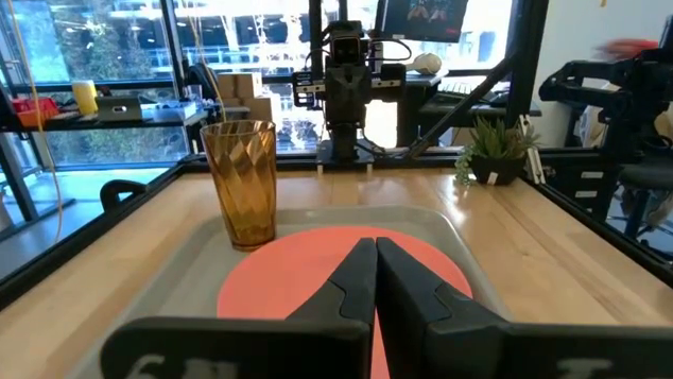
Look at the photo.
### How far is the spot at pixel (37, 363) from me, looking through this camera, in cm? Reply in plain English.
The camera is separated from the spot at pixel (37, 363) by 29.3 centimeters.

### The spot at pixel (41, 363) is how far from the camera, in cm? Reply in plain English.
The spot at pixel (41, 363) appears at a camera distance of 29.3 centimeters.

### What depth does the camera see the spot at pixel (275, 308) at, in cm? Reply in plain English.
From the viewpoint of this photo, the spot at pixel (275, 308) is 33.5 centimeters away.

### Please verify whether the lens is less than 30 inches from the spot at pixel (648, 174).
No.

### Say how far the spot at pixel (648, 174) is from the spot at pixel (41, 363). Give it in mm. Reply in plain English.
The spot at pixel (41, 363) lies at a distance from the spot at pixel (648, 174) of about 2321 millimeters.

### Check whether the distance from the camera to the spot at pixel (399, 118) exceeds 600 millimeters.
Yes.

